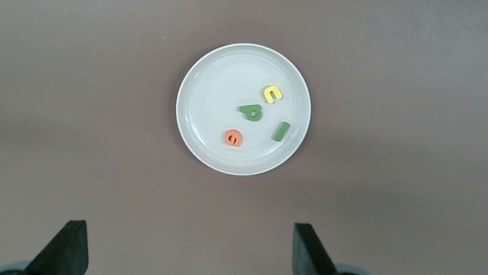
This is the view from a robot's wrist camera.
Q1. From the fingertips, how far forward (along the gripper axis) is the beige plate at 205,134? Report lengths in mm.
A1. About 379 millimetres

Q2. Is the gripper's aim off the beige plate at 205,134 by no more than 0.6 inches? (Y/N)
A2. N

